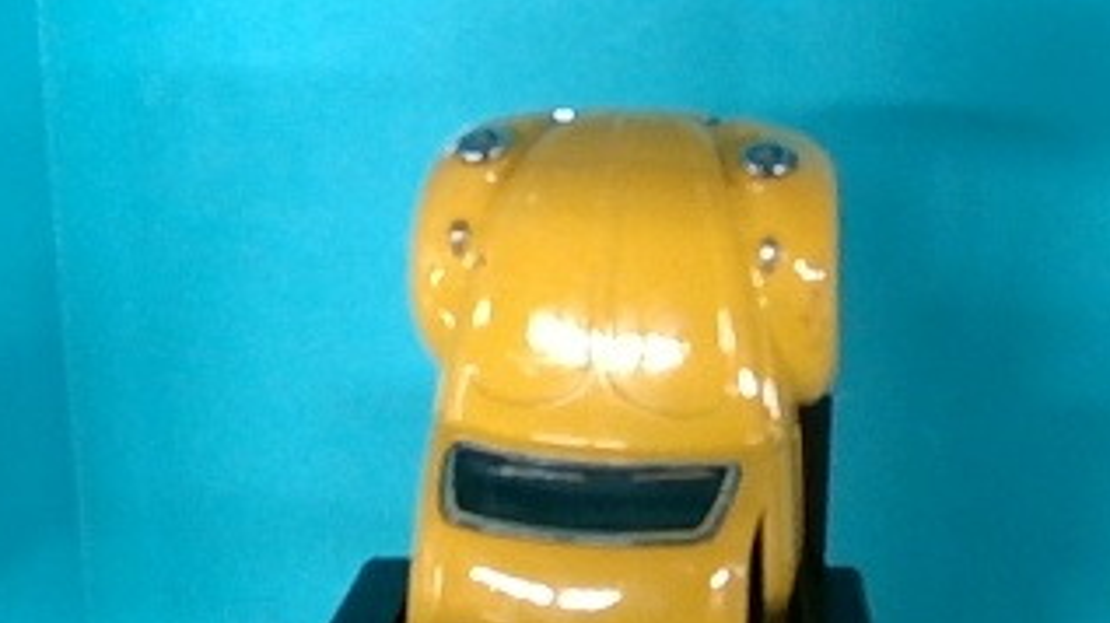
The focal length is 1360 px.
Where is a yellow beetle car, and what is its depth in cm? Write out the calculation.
Pixel: (625, 274)
Opposite edges: (415, 550), (800, 554)
Size in the image = √((800 - 415)² + (554 - 550)²) = 385 px
True size ≈ 4.1 cm
Depth = focal length · true size / size in the image = 1360 · 4.1 / 385 = 14.5 cm
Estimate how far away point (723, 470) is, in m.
0.14
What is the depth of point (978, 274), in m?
0.24
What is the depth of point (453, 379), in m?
0.14
